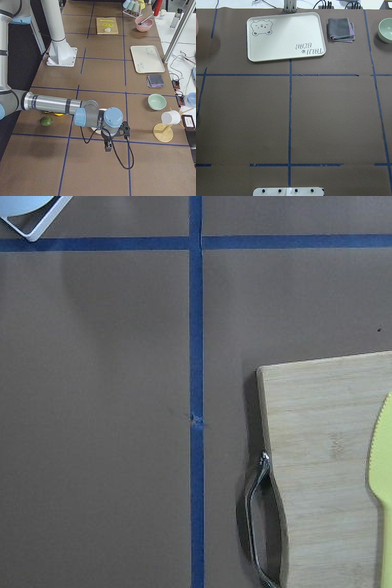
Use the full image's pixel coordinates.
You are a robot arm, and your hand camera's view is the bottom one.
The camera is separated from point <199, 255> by 14.2 in.
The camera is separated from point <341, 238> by 14.4 in.
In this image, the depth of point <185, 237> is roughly 14.2 in.
